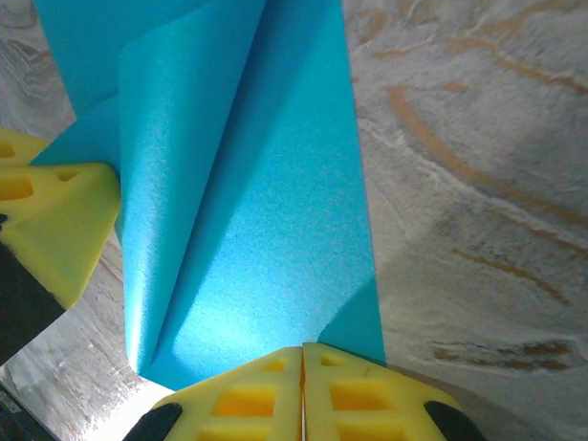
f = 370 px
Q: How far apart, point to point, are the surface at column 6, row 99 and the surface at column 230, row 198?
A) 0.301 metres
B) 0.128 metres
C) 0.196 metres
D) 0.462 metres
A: B
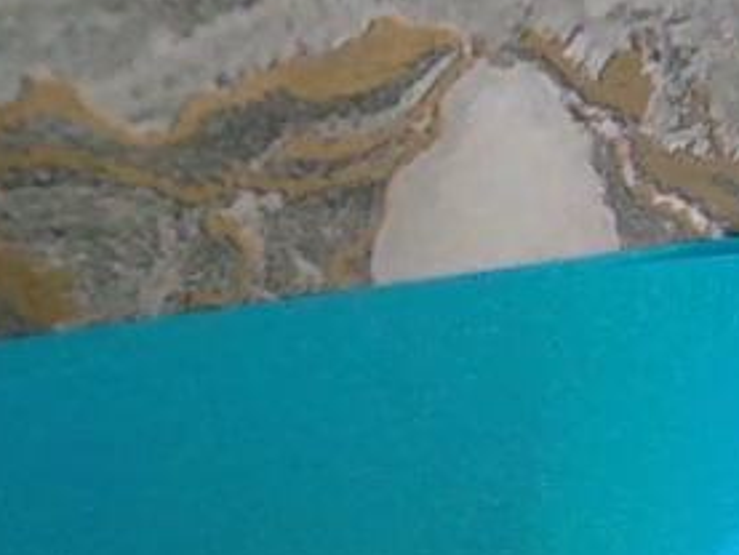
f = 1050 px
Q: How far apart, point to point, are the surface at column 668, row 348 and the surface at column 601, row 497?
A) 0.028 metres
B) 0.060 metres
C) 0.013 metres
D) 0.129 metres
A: C
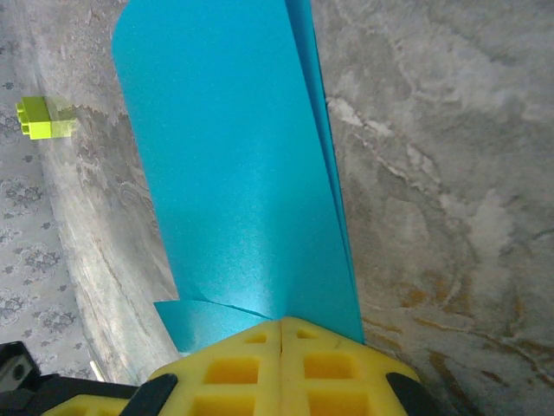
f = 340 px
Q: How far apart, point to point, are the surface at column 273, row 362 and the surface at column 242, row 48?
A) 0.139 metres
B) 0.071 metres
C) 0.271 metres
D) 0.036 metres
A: B
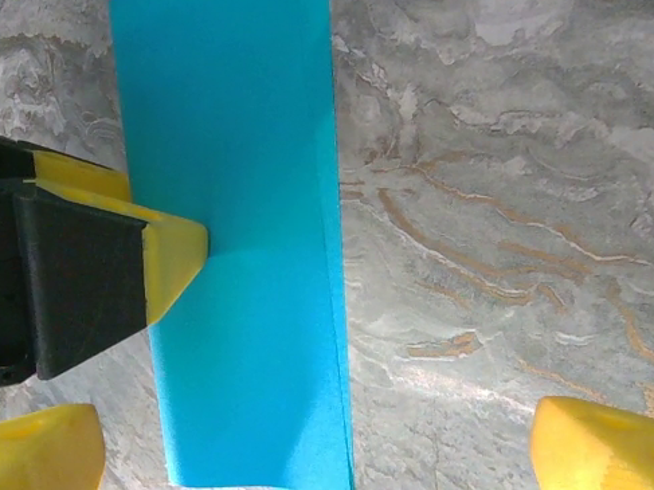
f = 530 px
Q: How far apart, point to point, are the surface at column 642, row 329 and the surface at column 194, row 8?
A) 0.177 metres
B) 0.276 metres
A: A
